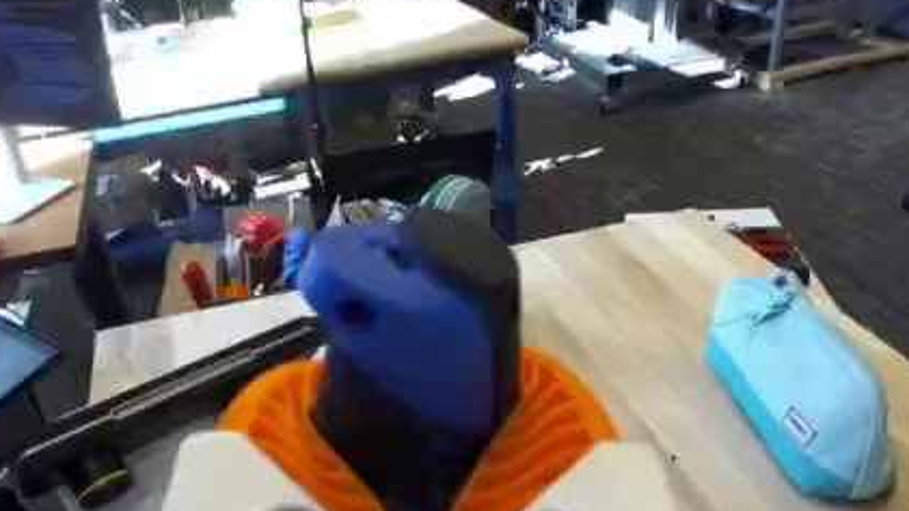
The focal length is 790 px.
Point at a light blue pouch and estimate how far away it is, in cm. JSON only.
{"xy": [804, 391], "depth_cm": 62.5}
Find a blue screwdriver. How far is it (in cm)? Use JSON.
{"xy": [409, 333], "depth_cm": 13.9}
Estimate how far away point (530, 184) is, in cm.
298.2
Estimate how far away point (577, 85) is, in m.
3.896
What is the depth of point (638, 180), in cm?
294.5
